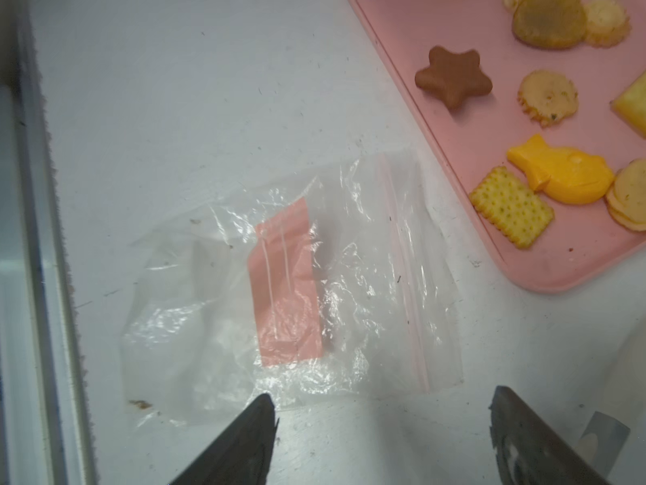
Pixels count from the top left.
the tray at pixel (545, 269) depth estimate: 6 in
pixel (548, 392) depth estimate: 5 in
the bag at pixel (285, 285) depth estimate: 7 in
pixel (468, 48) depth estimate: 8 in
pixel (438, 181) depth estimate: 7 in
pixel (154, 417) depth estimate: 7 in
